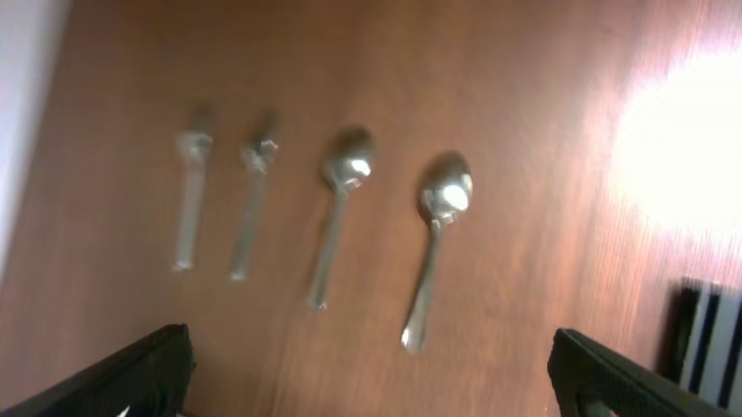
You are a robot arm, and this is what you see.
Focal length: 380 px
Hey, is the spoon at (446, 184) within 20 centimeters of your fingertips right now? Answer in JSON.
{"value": false}
